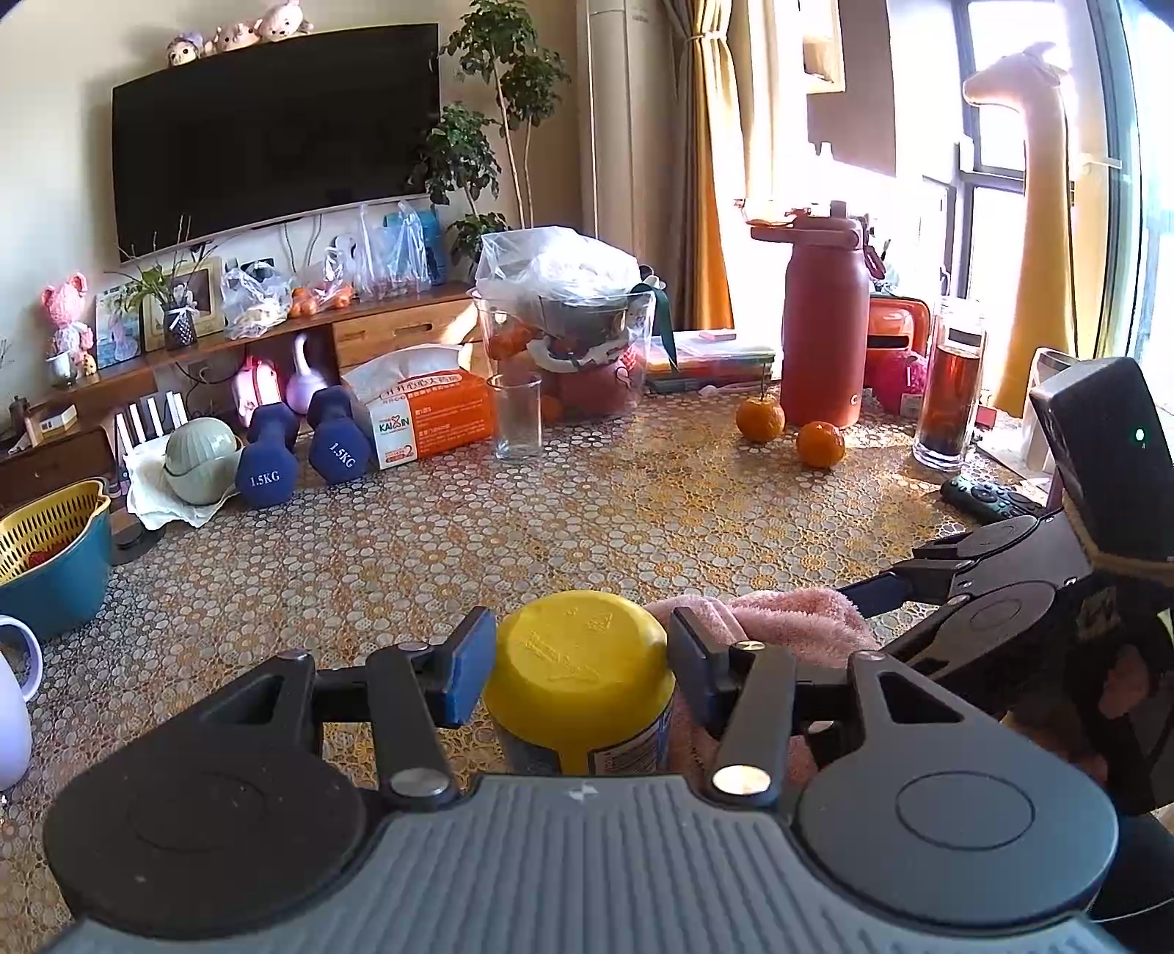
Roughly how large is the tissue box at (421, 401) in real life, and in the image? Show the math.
Real size ≈ 11.2 cm
Opposite edges: (405, 348), (437, 453)
Apparent size = sqrt((437 - 405)^2 + (453 - 348)^2) = 110 px
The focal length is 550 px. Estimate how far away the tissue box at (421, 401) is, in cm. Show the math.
Depth = focal length * real size / apparent size = 550 * 11.2 / 110 = 56.0 cm
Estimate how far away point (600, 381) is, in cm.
60.7
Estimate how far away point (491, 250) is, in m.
0.524
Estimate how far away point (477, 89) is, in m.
1.460
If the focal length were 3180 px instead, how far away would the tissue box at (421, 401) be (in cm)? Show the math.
Depth = focal length * real size / apparent size = 3180 * 11.2 / 110 = 323.8 cm
